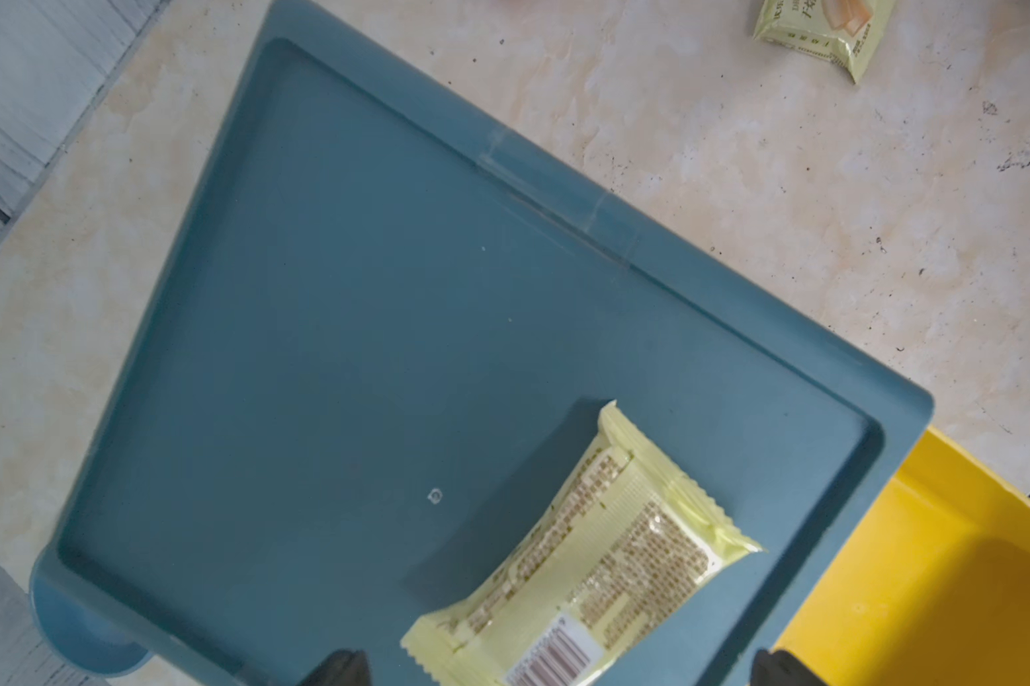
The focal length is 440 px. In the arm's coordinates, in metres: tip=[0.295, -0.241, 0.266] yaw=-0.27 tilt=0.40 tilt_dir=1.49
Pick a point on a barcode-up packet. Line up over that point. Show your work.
Barcode-up packet: at (630, 541)
Spot straight below the gripper: (551, 610)
Offset right in the picture ≈ 0.020 m
Offset up in the picture ≈ 0.017 m
Picture right, in the arm's axes = (cos(yaw), sin(yaw)) = (cos(-0.27), sin(-0.27)) = (0.964, -0.267)
Picture up, in the arm's axes = (-sin(yaw), cos(yaw)) = (0.267, 0.964)
Move = offset right · picture right + offset up · picture up = 0.020 · (0.964, -0.267) + 0.017 · (0.267, 0.964) = (0.024, 0.011) m
Goal = tip + move = (0.295, -0.241) + (0.024, 0.011) = (0.319, -0.230) m
Length of the move = √(0.024² + 0.011²) = 0.026 m
Lined up before moving (within 0.02 m)? 0.026 ≥ 0.02, so no
